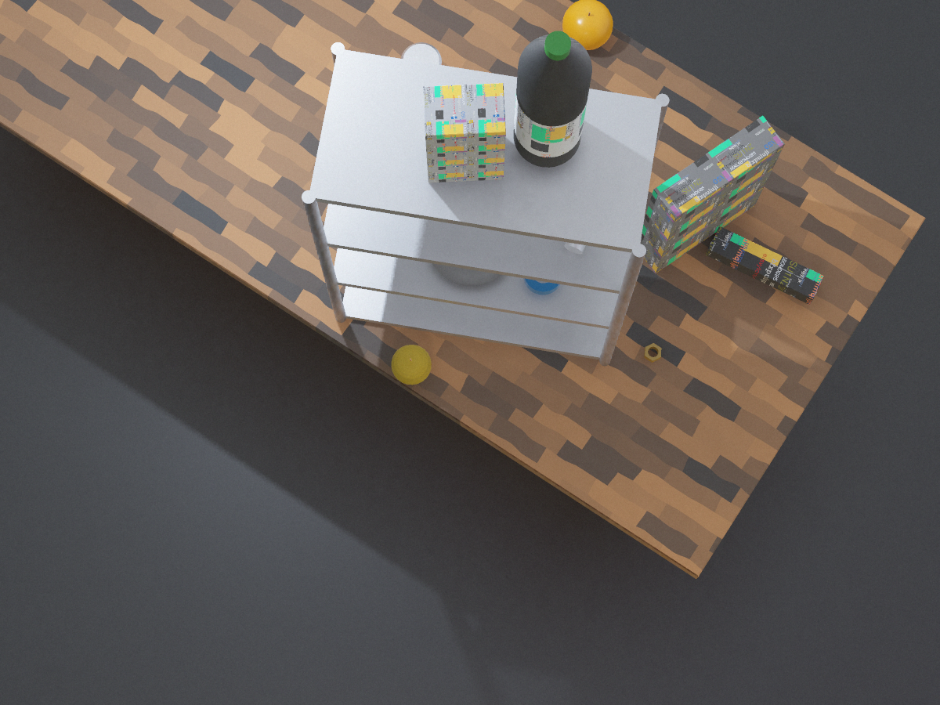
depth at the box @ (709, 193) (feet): 9.2
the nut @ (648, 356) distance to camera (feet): 10.0
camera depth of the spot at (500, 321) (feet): 10.0
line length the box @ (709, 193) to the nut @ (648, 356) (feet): 1.1
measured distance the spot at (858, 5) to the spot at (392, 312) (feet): 4.6
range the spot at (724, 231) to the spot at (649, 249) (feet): 0.4
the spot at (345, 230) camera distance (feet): 8.7
